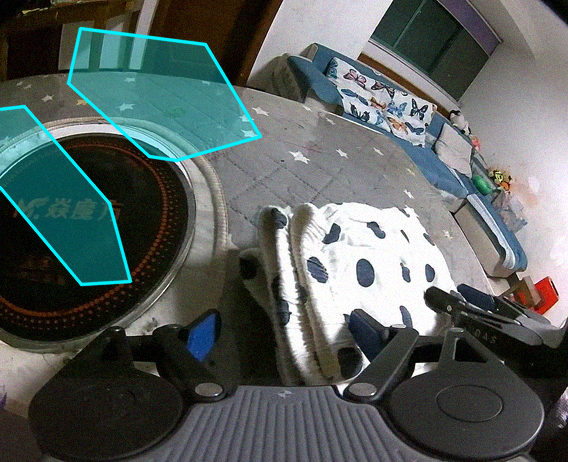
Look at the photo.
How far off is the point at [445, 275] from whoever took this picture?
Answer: ~0.276 m
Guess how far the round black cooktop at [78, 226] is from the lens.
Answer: ~0.159 m
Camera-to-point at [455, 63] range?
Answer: ~2.191 m
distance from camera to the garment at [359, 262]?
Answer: ~0.195 m
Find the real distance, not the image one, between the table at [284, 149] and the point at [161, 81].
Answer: ~0.252 m
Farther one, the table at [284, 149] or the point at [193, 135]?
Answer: The table at [284, 149]
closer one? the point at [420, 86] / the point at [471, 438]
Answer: The point at [471, 438]
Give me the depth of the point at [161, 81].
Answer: ~0.336 m
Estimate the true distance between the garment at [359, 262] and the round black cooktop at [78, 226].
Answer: ~0.223 m
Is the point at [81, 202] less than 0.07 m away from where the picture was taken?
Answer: No
